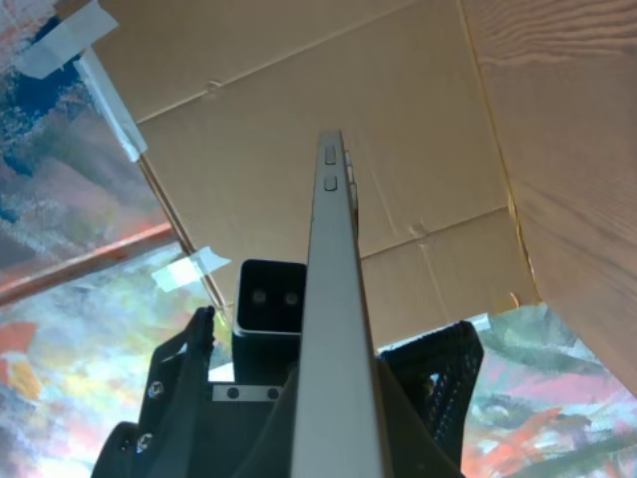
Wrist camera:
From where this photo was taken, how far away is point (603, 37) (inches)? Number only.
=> 14.2
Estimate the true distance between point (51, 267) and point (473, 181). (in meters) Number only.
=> 0.817
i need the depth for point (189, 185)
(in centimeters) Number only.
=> 77.7
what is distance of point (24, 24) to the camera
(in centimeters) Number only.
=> 69.8
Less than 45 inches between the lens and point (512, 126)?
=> Yep
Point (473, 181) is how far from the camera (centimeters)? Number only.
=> 76.2
